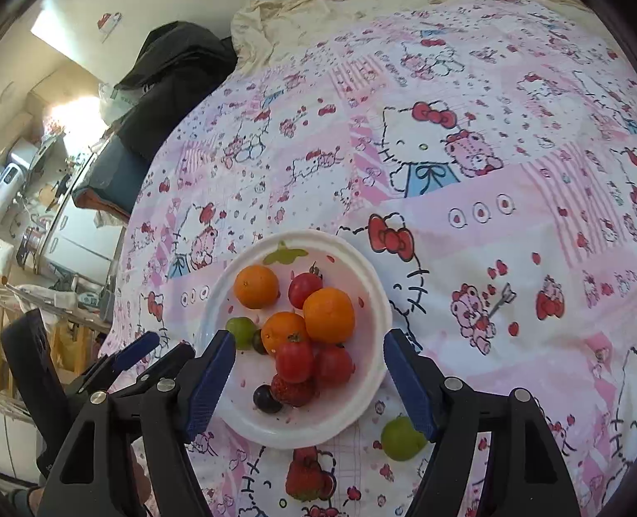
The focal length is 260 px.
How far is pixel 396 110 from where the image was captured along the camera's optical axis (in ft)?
0.830

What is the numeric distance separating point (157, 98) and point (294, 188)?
2.298 ft

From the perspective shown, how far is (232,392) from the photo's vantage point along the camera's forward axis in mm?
218

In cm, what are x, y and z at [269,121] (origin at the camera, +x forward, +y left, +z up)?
(38.1, 8.0, 23.1)

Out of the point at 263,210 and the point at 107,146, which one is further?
the point at 107,146

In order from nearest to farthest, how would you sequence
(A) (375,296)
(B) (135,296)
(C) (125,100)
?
(A) (375,296), (B) (135,296), (C) (125,100)

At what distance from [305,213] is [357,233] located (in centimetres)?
6.4

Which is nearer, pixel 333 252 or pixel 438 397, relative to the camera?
pixel 438 397

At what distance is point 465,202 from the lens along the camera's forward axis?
179 mm

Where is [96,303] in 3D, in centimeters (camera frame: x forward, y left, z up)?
(161.7, 196.5, -38.5)

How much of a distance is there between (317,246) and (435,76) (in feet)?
0.897

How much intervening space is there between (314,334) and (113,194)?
52.6 centimetres

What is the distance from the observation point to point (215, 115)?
0.491 metres

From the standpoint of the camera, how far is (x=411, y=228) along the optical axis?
0.191 metres

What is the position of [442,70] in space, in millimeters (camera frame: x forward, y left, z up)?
(243, -167, 250)

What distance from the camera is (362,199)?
222mm

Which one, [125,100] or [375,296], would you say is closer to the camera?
[375,296]

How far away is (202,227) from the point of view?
335 millimetres

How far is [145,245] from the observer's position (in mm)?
368

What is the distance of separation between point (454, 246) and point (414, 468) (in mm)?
167

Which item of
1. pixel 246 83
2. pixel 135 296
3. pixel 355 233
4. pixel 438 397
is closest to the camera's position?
pixel 438 397

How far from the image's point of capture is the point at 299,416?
18.5 centimetres

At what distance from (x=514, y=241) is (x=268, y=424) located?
24.5 centimetres
